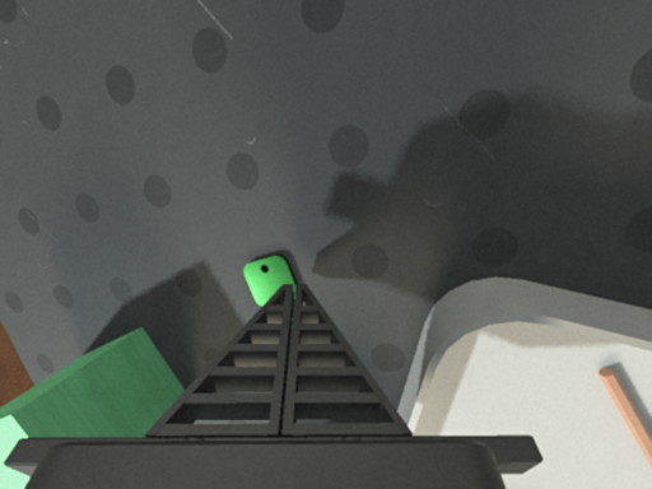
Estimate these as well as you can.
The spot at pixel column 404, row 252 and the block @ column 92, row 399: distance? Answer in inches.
Around 5.9 in.
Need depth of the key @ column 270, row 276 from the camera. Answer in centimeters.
13.3 cm or so.
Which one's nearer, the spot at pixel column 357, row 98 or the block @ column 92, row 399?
The spot at pixel column 357, row 98.
